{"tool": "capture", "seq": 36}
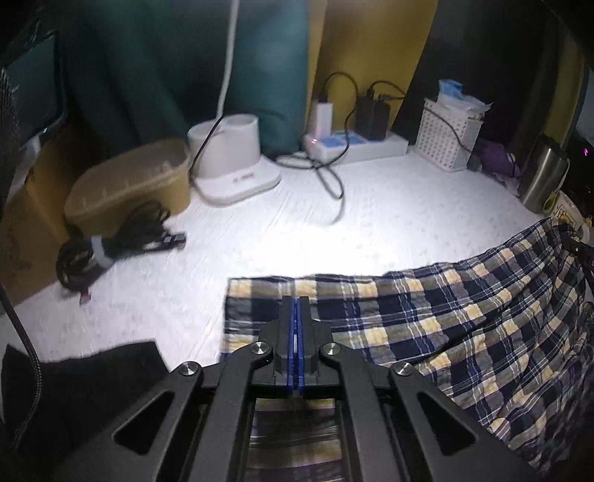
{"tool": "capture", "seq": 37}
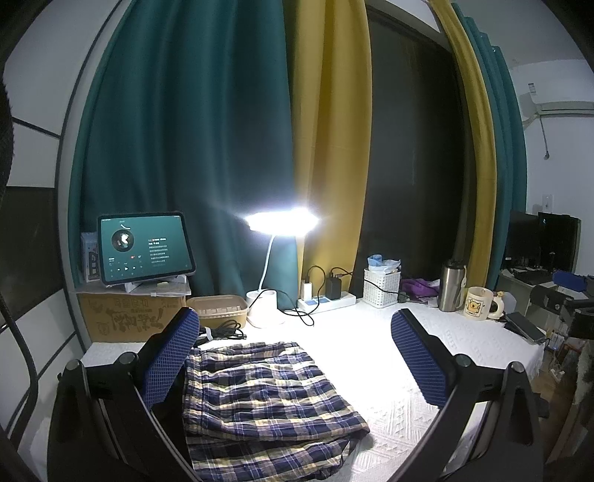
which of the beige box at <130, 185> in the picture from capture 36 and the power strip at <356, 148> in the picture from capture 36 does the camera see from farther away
Probably the power strip.
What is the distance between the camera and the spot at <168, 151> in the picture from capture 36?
About 8.7 in from the camera.
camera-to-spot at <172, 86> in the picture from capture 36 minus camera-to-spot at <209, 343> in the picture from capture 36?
by 2.0 in
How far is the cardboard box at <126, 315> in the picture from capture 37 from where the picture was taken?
Estimated at 15.0 in.
